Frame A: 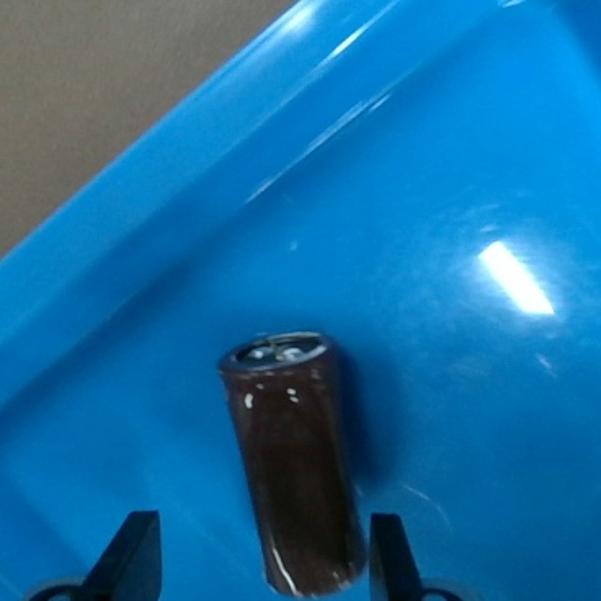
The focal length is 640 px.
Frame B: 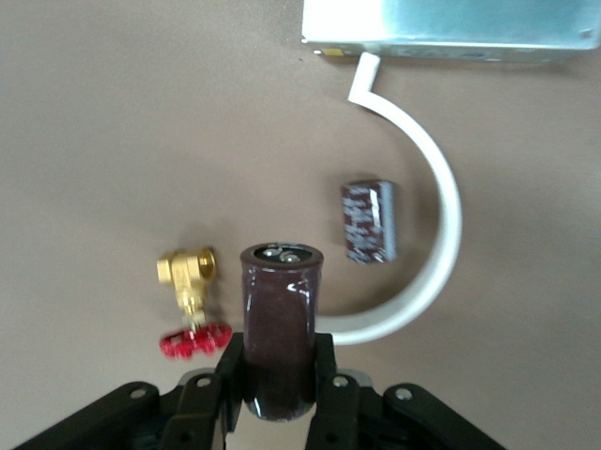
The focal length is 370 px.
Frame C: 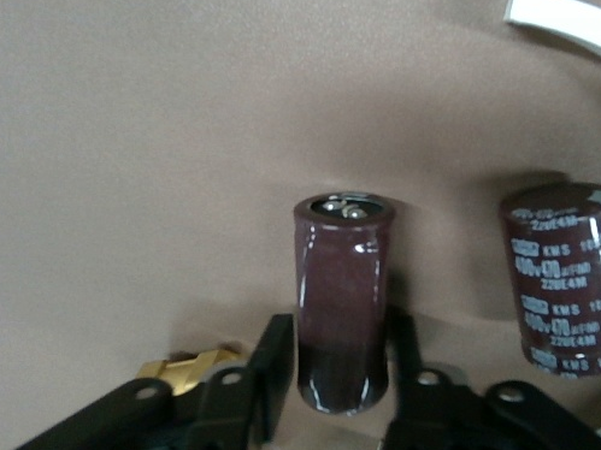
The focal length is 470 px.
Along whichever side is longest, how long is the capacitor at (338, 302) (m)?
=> Approximately 0.065 m.
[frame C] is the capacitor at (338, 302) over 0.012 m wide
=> Yes.
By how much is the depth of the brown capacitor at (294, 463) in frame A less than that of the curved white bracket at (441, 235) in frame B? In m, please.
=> 0.081 m.
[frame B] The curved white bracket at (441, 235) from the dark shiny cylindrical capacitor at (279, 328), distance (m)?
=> Approximately 0.140 m.
